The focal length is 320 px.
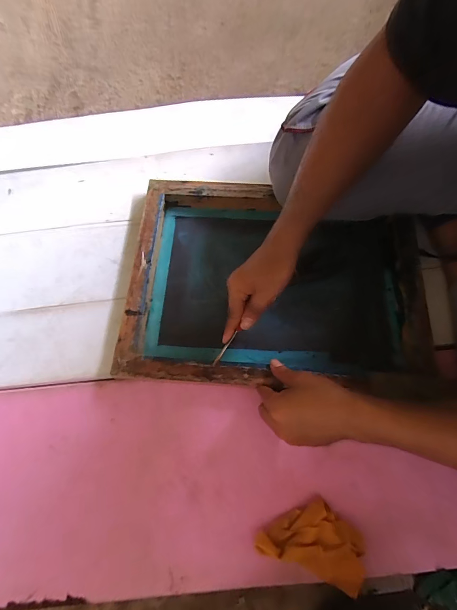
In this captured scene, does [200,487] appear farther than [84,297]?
No

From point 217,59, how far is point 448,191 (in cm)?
59.8

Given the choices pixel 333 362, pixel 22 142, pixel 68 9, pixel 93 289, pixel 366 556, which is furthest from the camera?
pixel 68 9

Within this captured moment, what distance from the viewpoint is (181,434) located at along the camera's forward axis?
0.449 m

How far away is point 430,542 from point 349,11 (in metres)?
1.057

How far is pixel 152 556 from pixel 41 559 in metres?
0.142

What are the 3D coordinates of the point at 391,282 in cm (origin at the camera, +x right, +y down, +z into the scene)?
(26.5, -3.4, 52.4)

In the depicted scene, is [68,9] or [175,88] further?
[68,9]

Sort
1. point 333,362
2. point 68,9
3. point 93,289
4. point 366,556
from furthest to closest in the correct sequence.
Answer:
point 68,9 > point 93,289 > point 333,362 > point 366,556

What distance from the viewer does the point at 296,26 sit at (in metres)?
0.776

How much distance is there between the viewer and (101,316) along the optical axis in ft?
1.682

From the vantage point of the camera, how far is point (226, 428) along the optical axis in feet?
1.479

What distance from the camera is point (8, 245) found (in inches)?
22.18

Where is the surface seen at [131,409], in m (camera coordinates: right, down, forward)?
(-0.144, 0.157, 0.463)

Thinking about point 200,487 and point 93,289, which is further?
point 93,289

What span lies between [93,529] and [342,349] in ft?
1.424

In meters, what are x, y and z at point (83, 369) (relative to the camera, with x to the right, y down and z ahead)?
(-0.224, 0.101, 0.480)

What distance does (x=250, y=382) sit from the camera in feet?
1.453

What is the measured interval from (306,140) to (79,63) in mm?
649

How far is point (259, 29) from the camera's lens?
30.57 inches

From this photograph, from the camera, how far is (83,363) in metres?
0.484

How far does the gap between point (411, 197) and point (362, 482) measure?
1.324 feet

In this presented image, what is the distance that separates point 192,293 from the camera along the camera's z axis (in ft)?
1.727
